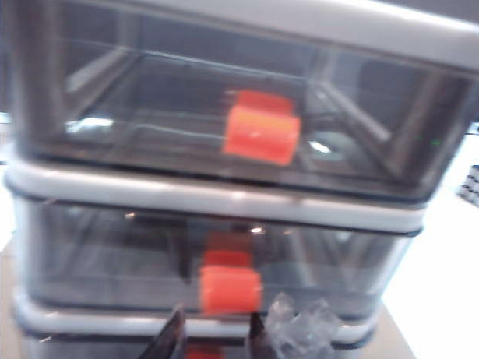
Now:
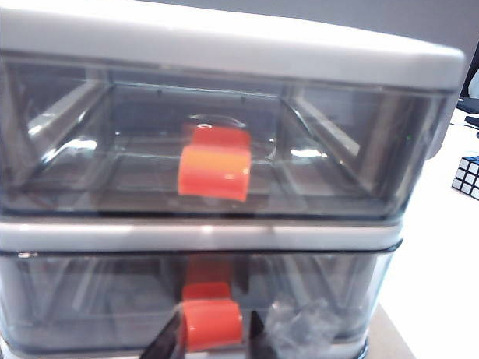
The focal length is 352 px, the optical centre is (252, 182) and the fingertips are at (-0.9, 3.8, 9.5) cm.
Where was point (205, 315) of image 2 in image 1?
[224, 281]
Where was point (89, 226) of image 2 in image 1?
[123, 179]
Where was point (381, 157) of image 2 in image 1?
[415, 139]
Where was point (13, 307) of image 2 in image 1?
[35, 256]
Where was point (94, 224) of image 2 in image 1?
[128, 178]
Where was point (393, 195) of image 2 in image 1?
[422, 180]
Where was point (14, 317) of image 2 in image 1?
[34, 267]
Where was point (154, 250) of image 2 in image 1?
[182, 210]
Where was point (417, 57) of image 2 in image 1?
[468, 33]
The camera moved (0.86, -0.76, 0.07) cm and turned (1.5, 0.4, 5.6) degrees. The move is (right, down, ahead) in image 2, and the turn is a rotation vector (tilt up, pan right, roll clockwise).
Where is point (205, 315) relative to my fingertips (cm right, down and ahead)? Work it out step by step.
Same point in image 1: (224, 281)
Lens distortion: small
With the camera's turn undone = (224, 281) rotated by (-1.5, -0.4, -5.6) degrees = (232, 293)
Disparity in x = 232 - 205 = 27 px
Pixels from centre = 232 - 252 = -20 px
Depth = (focal length * move right - pixels from centre * move ahead) / disparity = (352 * 0.86 - (-20) * 0.07) / 27 = (302.72 - (-1.4)) / 27 = 304.12 / 27 = 11.3 cm
Right of the camera = (x - centre x) * depth / focal length = (205 - 252) * 11.3 / 352 = -1.5 cm
Down from the camera = (y - centre y) * depth / focal length = (315 - 182) * 11.3 / 352 = 4.3 cm
Offset = (right, down, depth) - fingertips = (-1.5, 4.3, 11.3) - (-0.9, 3.8, 9.5) = (-0.6, 0.5, 1.8) cm
Between the fingers? maybe
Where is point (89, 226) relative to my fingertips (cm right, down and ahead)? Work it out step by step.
Same point in image 1: (123, 179)
Lens distortion: small
With the camera's turn undone = (123, 179) rotated by (-1.5, -0.4, -5.6) degrees = (121, 201)
Disparity in x = 121 - 89 = 32 px
Pixels from centre = 121 - 252 = -131 px
Depth = (focal length * move right - pixels from centre * move ahead) / disparity = (352 * 0.86 - (-131) * 0.07) / 32 = (302.72 - (-9.17)) / 32 = 311.89 / 32 = 9.7 cm
Right of the camera = (x - centre x) * depth / focal length = (89 - 252) * 9.7 / 352 = -4.5 cm
Down from the camera = (y - centre y) * depth / focal length = (226 - 182) * 9.7 / 352 = 1.2 cm
Offset = (right, down, depth) - fingertips = (-4.5, 1.2, 9.7) - (-0.9, 3.8, 9.5) = (-3.6, -2.6, 0.2) cm
Between the fingers? no
